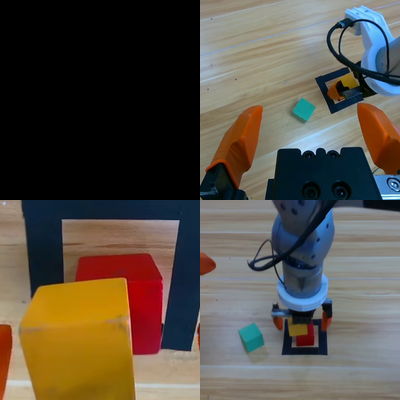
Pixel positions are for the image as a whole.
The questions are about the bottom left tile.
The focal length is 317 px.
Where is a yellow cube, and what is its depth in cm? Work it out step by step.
Position in the image: (75, 343)
Opposite edges: (22, 348), (132, 342)
Apparent size = √((132 - 22)² + (348 - 342)²) = 110 px
Physical size ≈ 3.8 cm
Depth = focal length · physical size / apparent size = 317 · 3.8 / 110 = 11.0 cm
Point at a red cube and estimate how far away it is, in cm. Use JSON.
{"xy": [147, 312], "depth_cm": 14.7}
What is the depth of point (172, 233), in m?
0.17
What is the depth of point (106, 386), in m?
0.12
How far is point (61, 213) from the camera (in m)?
0.17
